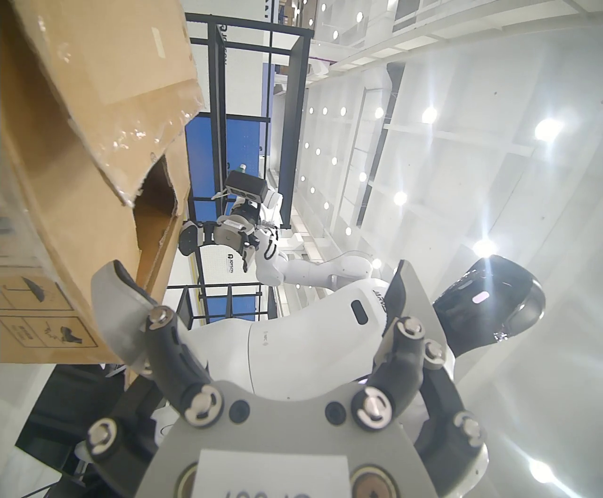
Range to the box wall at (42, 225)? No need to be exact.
9 centimeters
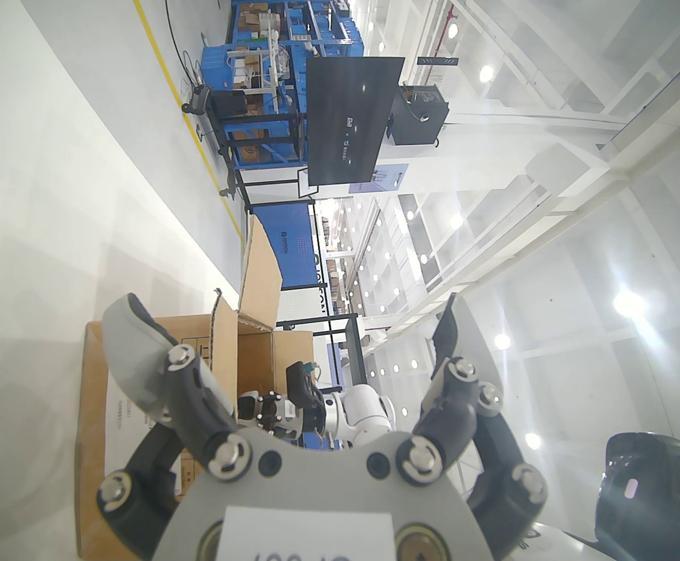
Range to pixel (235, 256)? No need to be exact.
324 centimeters
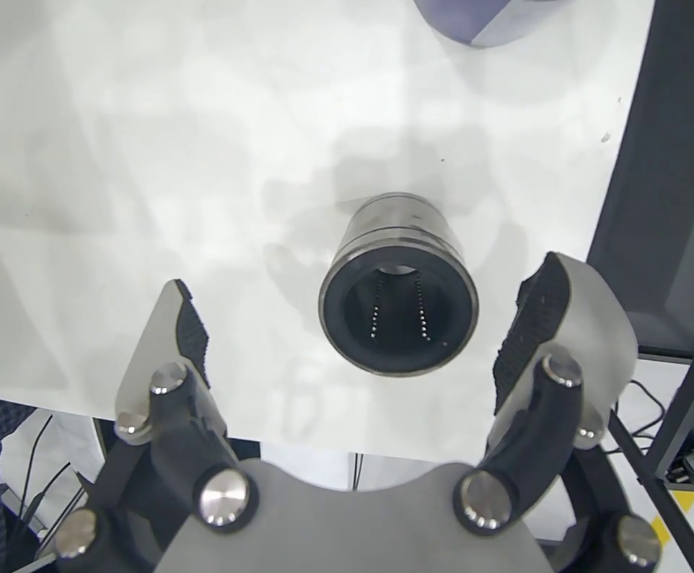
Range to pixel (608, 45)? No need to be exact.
12 centimeters
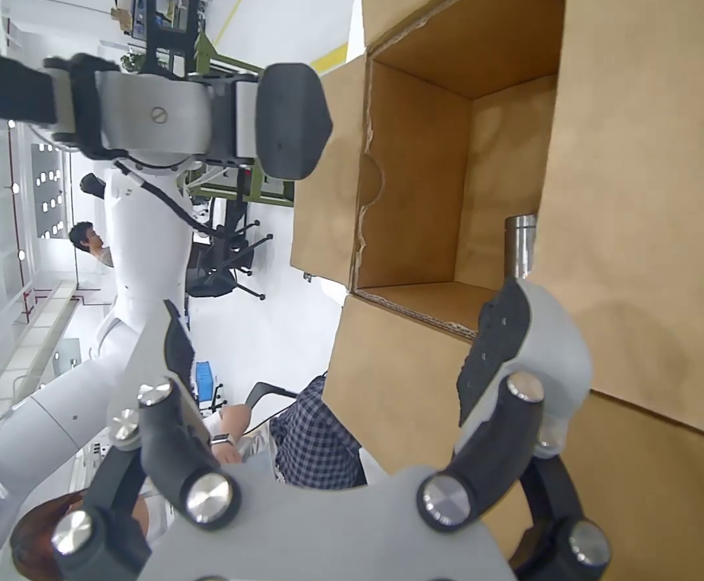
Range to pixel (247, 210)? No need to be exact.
292 centimeters
